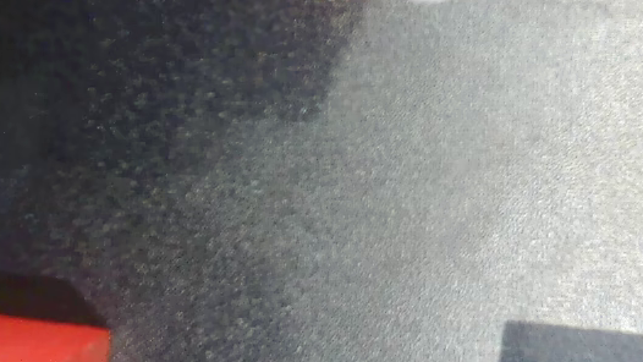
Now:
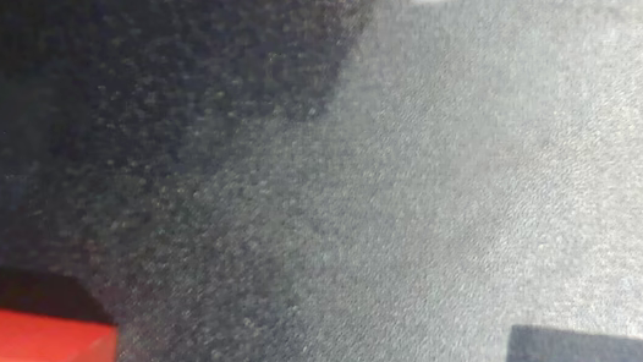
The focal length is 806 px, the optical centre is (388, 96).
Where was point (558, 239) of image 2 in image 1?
[549, 234]
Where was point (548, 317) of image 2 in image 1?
[541, 312]
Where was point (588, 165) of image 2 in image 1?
[579, 161]
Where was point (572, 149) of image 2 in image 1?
[563, 145]
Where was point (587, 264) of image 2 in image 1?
[579, 259]
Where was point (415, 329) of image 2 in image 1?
[408, 327]
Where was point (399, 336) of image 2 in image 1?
[393, 334]
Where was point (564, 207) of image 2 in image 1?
[555, 202]
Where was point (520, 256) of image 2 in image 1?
[512, 252]
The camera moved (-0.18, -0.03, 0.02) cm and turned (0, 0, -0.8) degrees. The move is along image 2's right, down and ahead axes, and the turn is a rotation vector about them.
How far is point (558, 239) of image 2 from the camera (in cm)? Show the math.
Match in image 1: (549, 234)
Lens distortion: small
With the camera's turn undone = (549, 234) rotated by (0, 0, 0.8) degrees = (547, 236)
Disparity in x = 547 − 558 = -11 px
Pixels from centre = 547 − 388 = 159 px
Depth = (focal length × move right − pixels from centre × move ahead) / disparity = (806 × (-0.18) − 159 × 0.02) / (-11) = (-145.08 − 3.18) / (-11) = -148.26 / (-11) = 13.5 cm
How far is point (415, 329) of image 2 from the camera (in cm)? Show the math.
Match in image 1: (408, 327)
Lens distortion: small
With the camera's turn undone = (408, 327) rotated by (0, 0, 0.8) degrees = (405, 327)
Disparity in x = 405 − 415 = -10 px
Pixels from centre = 405 − 388 = 17 px
Depth = (focal length × move right − pixels from centre × move ahead) / disparity = (806 × (-0.18) − 17 × 0.02) / (-10) = (-145.08 − 0.34) / (-10) = -145.42 / (-10) = 14.5 cm
